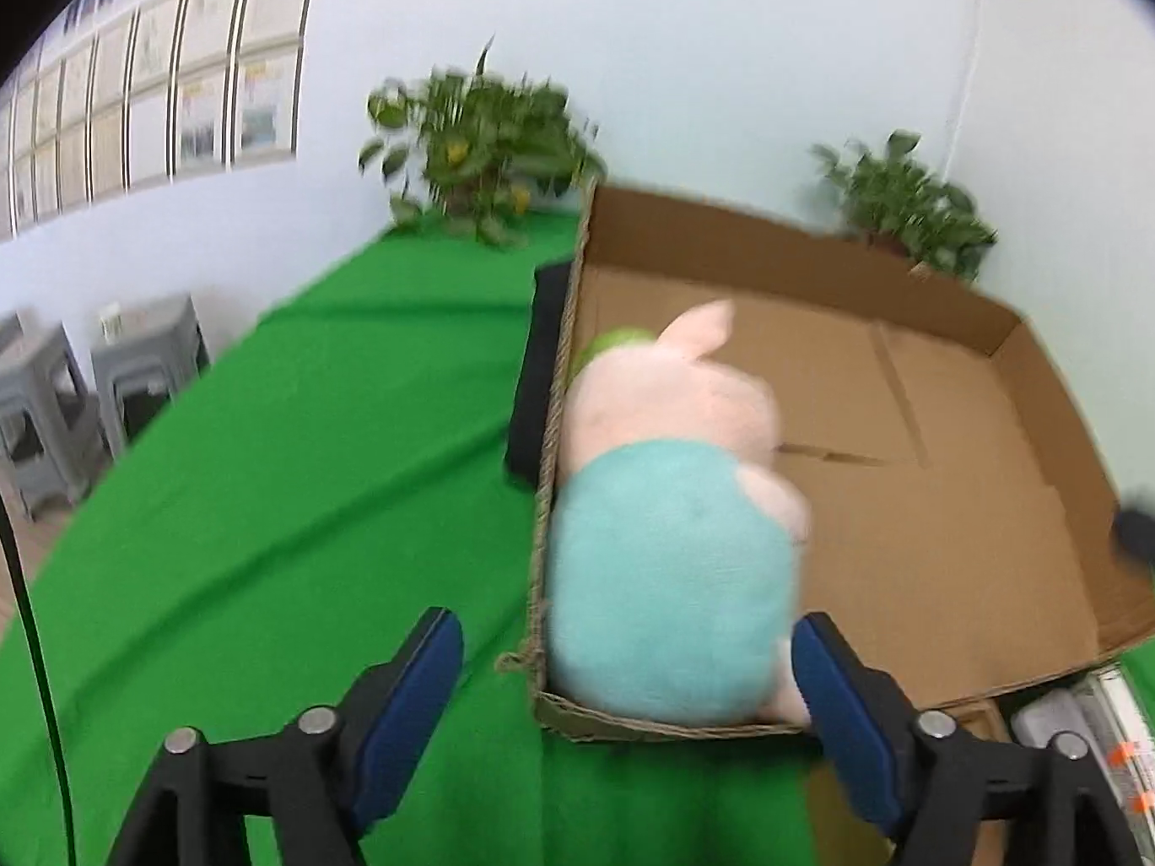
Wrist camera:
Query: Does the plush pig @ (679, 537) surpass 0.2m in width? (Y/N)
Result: N
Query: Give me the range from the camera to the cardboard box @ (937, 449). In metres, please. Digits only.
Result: 0.355
